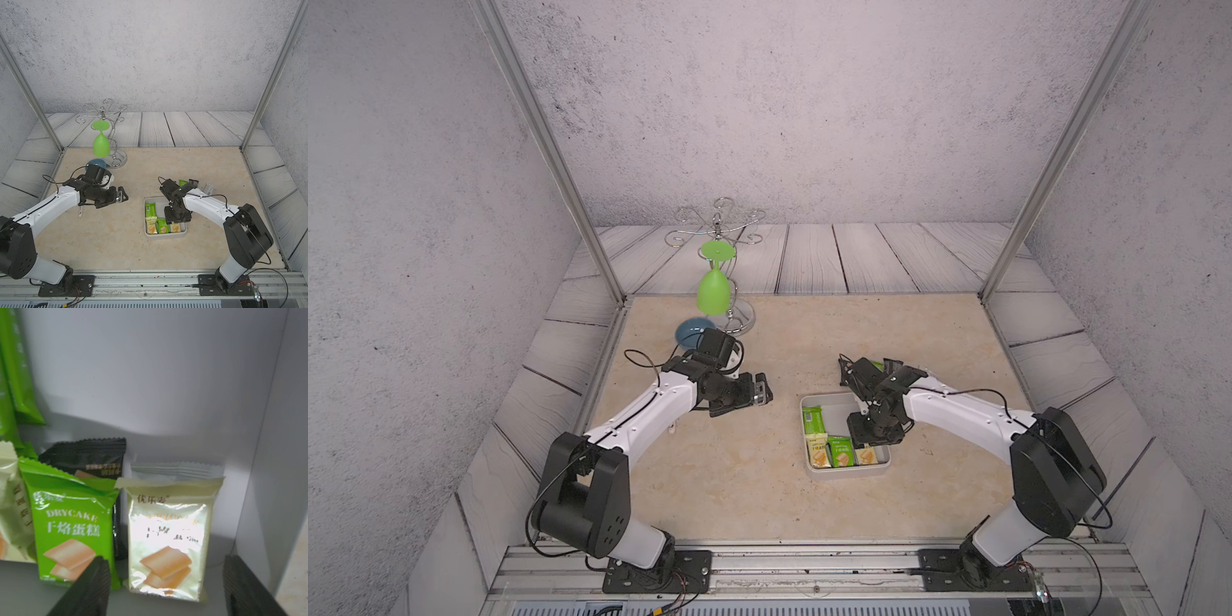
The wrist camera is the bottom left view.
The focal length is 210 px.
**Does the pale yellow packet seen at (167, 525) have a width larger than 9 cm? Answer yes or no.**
no

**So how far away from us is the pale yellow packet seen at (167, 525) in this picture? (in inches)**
~4.2 in

